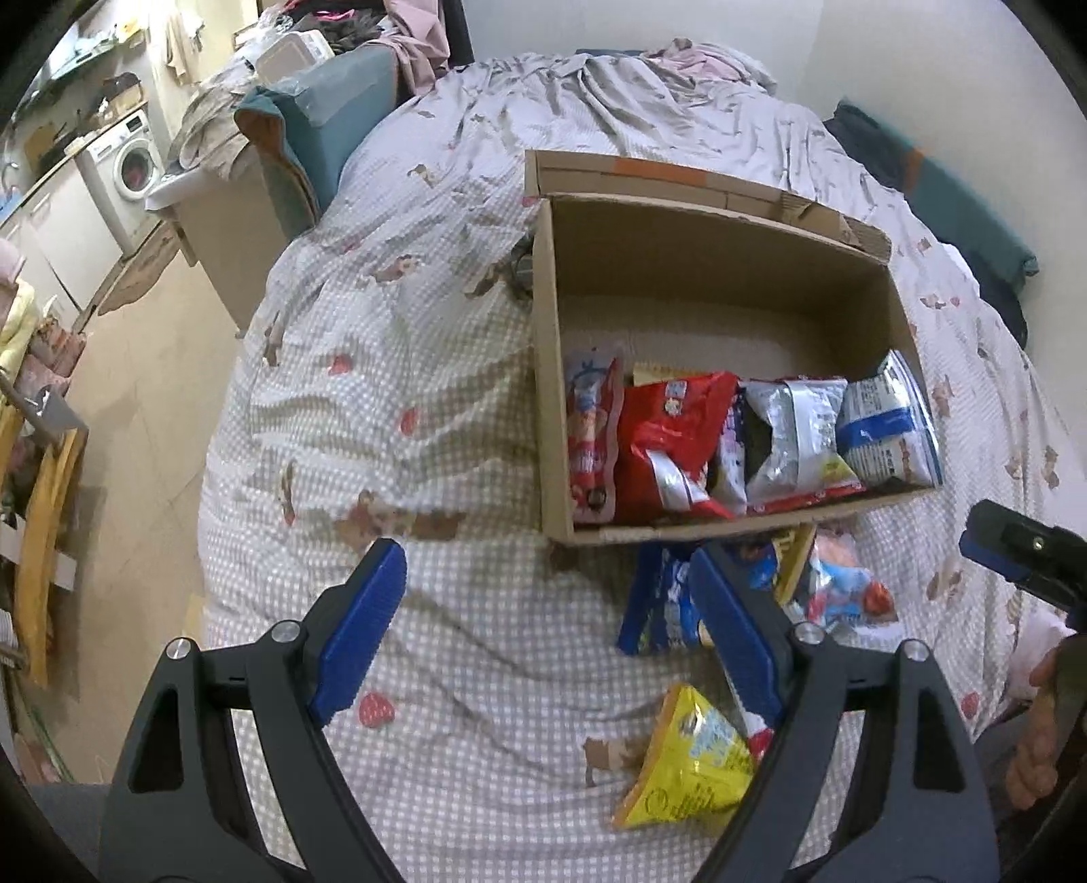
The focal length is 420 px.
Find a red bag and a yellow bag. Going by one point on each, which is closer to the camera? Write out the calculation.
Red bag: pixel (673, 421), depth ≈ 22.6 cm
Yellow bag: pixel (700, 767), depth ≈ 14.9 cm
Compare the depths: 14.9 < 22.6
Closer to the camera: yellow bag
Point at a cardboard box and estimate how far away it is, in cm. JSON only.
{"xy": [704, 271], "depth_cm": 27.7}
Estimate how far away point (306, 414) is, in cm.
29.4
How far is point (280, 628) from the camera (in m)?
0.067
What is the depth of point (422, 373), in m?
0.297
